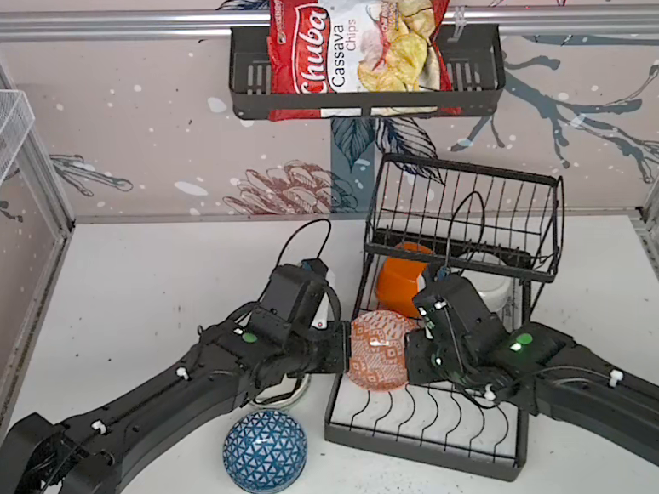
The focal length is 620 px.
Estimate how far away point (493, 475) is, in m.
0.876
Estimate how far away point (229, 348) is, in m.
0.621
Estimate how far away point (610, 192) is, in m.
1.210
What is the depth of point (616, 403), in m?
0.527
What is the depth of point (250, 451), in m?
0.889
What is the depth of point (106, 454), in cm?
46.7
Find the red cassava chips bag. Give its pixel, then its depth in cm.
(319, 43), 87.9 cm
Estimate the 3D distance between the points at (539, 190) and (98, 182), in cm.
81.7
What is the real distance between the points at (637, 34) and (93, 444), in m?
0.994
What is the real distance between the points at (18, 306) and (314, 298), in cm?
71.2
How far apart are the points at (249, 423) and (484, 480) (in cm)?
34.3
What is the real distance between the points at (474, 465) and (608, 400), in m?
0.398
